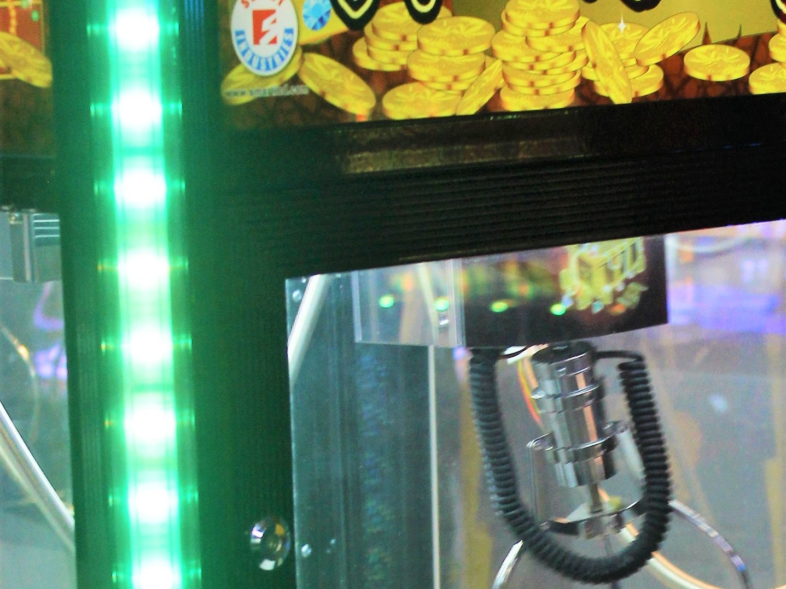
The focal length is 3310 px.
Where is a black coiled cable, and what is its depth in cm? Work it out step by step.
Location: (520, 511)
Edges: (471, 351), (651, 554)
Size in pixels = √((651 - 471)² + (554 - 351)²) = 271 px
Physical size ≈ 21.3 cm
Distance = focal length · physical size / size in pixels = 3310 · 21.3 / 271 = 260.2 cm
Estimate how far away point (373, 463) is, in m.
2.500
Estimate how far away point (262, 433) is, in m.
2.113
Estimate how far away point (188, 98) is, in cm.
203.6
